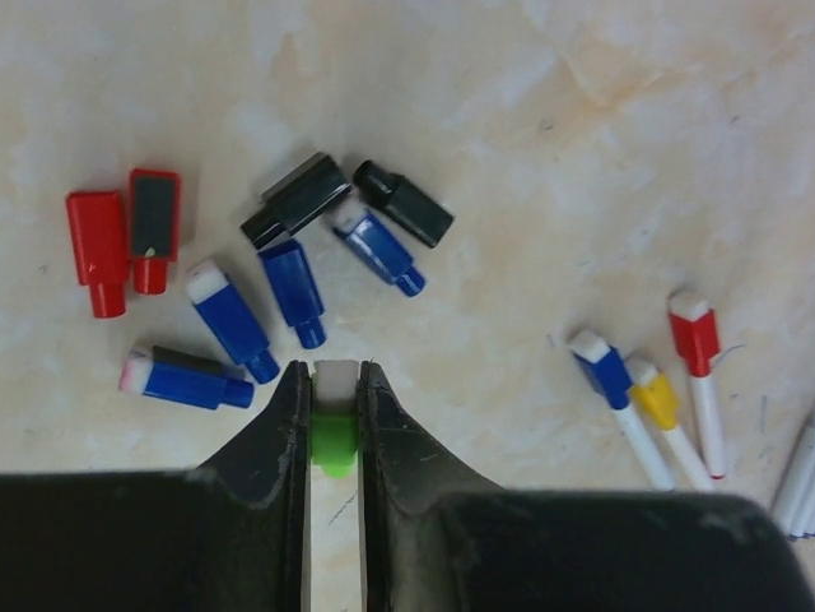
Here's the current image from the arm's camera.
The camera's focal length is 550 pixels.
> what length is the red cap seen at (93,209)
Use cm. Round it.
I make the red cap seen at (93,209) about 3 centimetres.
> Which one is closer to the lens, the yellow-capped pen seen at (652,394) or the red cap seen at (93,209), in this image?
Should be the red cap.
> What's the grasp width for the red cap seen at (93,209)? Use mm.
Best guess: 13 millimetres.
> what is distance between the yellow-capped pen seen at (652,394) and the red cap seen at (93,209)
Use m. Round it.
Close to 0.22 metres.
